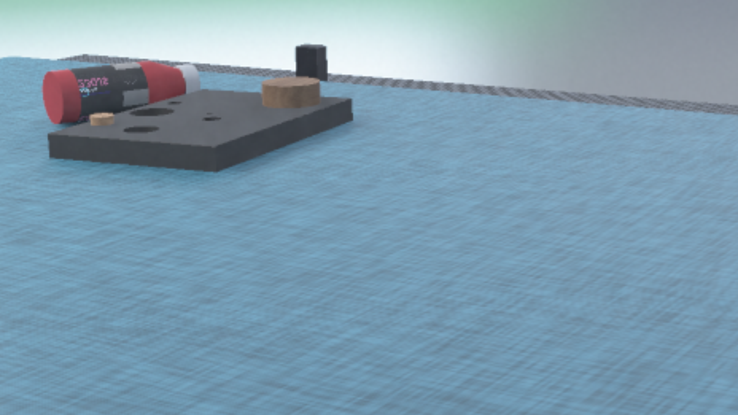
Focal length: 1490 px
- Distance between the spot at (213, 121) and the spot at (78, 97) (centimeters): 15.1
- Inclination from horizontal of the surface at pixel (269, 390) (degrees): 0
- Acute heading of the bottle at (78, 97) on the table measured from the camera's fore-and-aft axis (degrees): 58
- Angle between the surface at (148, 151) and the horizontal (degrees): 90
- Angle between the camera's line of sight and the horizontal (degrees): 14
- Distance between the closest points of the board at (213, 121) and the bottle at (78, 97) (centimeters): 0.9
